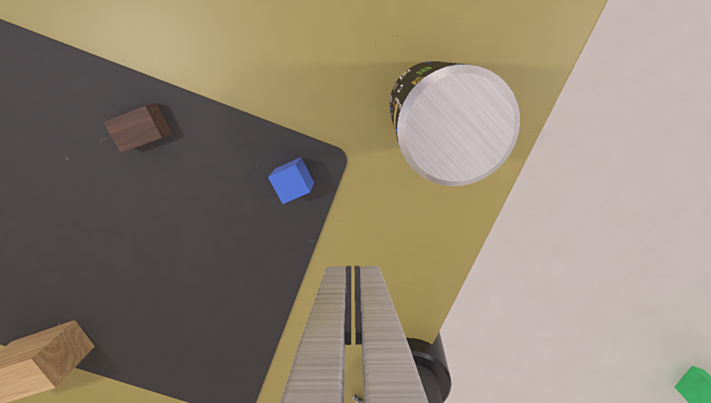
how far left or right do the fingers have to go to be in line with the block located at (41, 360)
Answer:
11.7 inches left.
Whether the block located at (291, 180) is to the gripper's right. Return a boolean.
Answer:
False
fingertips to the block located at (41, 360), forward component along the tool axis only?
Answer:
7.4 inches.
